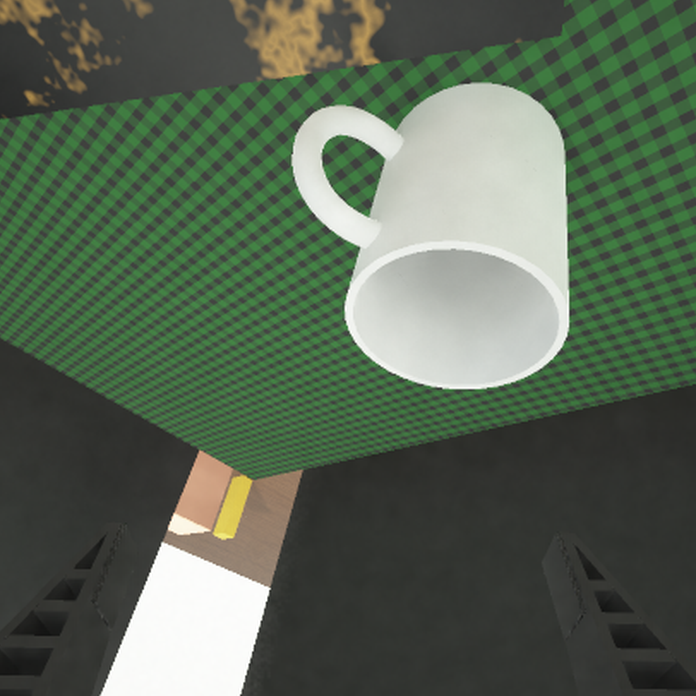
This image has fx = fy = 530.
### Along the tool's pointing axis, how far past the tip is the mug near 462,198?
Around 9.3 cm

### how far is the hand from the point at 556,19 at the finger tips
Around 18.8 cm

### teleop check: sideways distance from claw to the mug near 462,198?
Right by 3.6 cm

